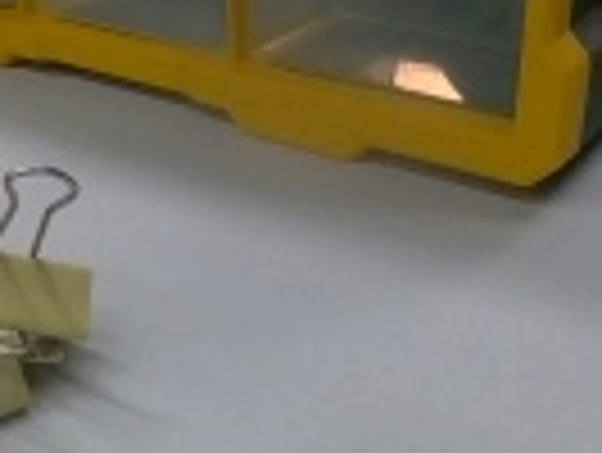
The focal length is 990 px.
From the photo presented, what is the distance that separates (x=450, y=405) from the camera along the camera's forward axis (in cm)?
24.4

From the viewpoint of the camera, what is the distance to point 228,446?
230 mm

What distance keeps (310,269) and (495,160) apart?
0.247 ft

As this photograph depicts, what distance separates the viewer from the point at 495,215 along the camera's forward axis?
328mm

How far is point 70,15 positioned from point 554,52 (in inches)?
8.72

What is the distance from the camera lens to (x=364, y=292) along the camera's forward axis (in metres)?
0.29

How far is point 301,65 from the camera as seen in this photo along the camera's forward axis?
0.37 metres

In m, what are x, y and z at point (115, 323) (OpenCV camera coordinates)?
(-0.052, 0.027, 0.273)

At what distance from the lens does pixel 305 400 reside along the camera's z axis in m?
0.24

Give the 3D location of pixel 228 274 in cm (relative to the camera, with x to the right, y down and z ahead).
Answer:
(-2.2, 1.4, 29.7)

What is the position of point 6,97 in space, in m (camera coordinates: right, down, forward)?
(-0.127, -0.055, 0.419)

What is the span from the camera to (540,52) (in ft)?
1.01

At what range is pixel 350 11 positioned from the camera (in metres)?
0.35

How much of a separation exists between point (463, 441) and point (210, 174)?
0.16 metres

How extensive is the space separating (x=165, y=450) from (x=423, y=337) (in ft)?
0.26

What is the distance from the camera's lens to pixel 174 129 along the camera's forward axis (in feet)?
1.28

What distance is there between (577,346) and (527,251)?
49 mm
